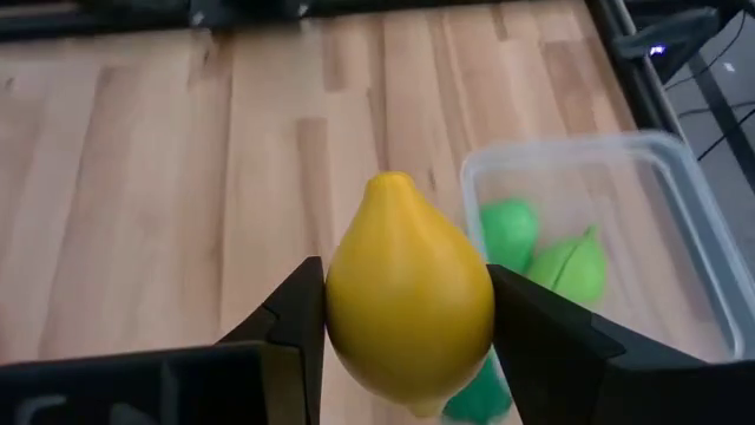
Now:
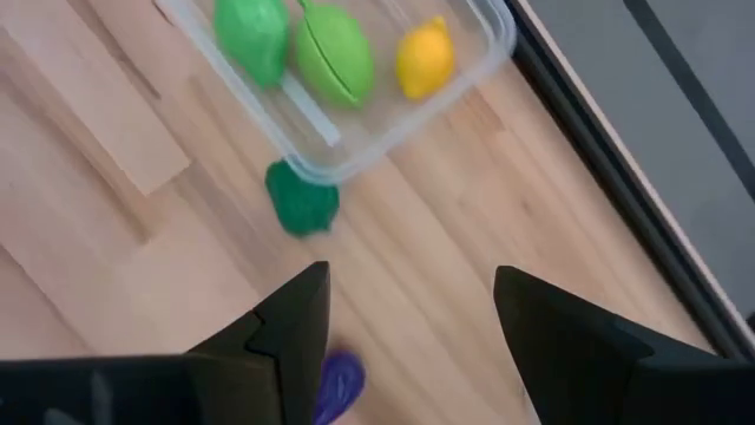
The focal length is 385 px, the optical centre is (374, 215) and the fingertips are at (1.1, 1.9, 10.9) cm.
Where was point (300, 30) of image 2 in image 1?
[549, 252]
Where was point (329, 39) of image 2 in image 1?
[571, 278]
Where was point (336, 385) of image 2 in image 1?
out of view
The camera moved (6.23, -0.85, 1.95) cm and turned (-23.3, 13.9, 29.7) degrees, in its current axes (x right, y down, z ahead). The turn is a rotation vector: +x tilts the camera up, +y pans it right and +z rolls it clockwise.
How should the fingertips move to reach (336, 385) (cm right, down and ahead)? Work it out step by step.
Match in image 1: out of view, so can't triangulate
Estimated depth ~ 26.5 cm
Right of the camera = (x - centre x) * depth / focal length = (336 - 374) * 26.5 / 385 = -2.6 cm
Down from the camera = (y - centre y) * depth / focal length = (385 - 215) * 26.5 / 385 = 11.7 cm
From the fingertips = (right, down, depth) - fingertips = (-2.6, 11.7, 26.5) - (1.1, 1.9, 10.9) = (-3.7, 9.8, 15.6) cm
Between the fingers? no
